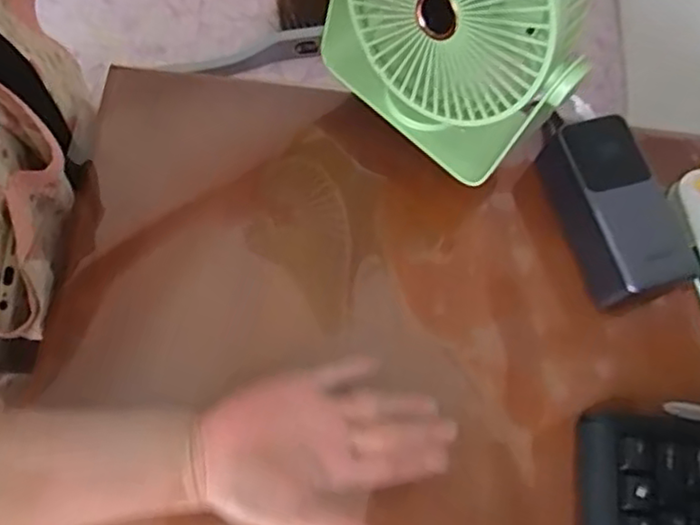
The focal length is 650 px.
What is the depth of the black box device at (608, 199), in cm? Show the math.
Edge pixels: (577, 122), (654, 295)
True size ≈ 13.5 cm
Size in the image = sqrt((654 - 577)^2 + (295 - 122)^2) = 189 px
Distance from the camera = focal length * true size / size in the image = 650 * 13.5 / 189 = 46.4 cm
